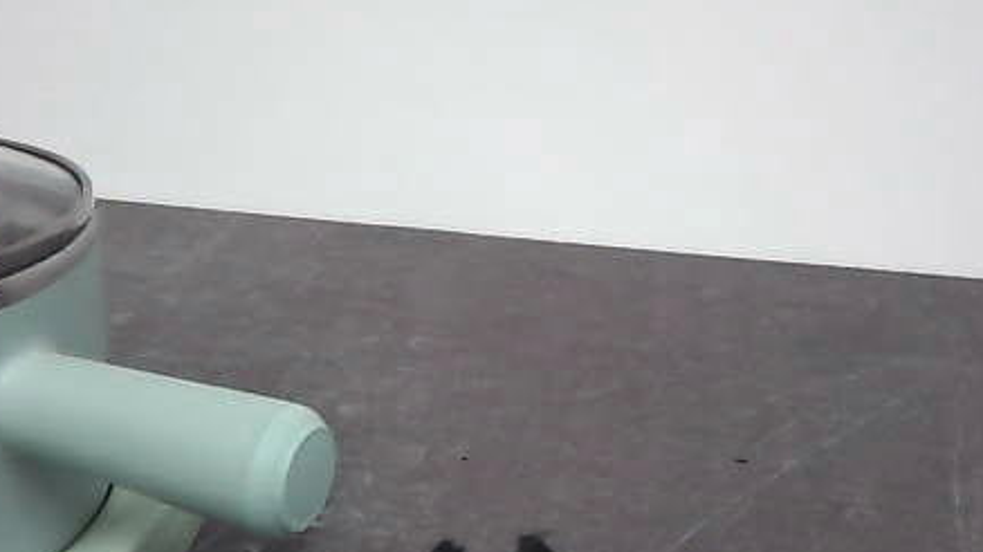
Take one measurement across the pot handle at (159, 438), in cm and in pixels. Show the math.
Physical size ~ 2.8 cm
Edges: (143, 490), (179, 379)
Size in the image = sqrt((179 - 143)**2 + (490 - 379)**2) = 117 px
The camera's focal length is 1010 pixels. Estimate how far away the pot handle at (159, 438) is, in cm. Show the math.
Depth = focal length * physical size / size in the image = 1010 * 2.8 / 117 = 24.2 cm
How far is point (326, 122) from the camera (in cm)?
74.1
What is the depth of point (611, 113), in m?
0.712
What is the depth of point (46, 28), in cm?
74.1
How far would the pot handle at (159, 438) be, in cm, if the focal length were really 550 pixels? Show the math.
Depth = focal length * physical size / size in the image = 550 * 2.8 / 117 = 13.2 cm
